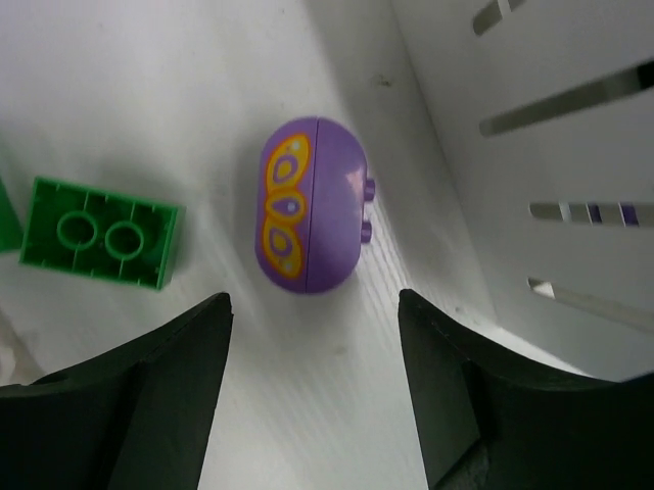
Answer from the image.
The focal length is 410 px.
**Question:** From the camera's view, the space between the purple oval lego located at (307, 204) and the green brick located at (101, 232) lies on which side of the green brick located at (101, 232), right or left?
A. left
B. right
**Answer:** B. right

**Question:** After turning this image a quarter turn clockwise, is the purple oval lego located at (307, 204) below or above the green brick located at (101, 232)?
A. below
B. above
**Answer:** A. below

